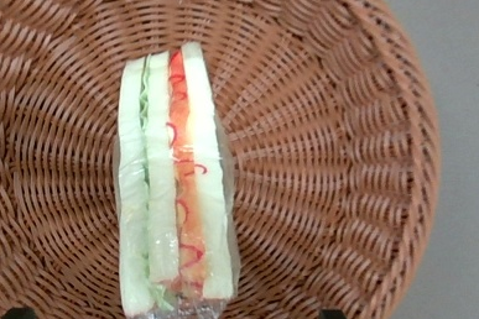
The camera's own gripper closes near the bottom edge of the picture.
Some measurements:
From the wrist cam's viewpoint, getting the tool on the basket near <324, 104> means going up.
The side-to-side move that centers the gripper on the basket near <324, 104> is 81 mm to the right.
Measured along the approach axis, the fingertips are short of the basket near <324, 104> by 151 mm.
